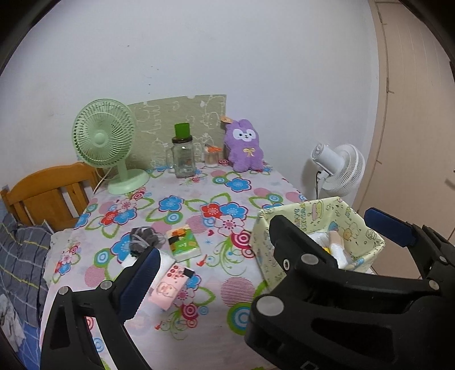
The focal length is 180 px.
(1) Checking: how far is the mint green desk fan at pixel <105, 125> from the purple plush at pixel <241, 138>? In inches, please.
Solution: About 18.4 in
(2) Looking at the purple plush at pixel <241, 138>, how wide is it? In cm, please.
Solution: About 11.8 cm
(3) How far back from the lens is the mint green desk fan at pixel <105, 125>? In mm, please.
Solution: About 356 mm
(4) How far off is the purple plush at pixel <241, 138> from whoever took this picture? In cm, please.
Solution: About 62.5 cm
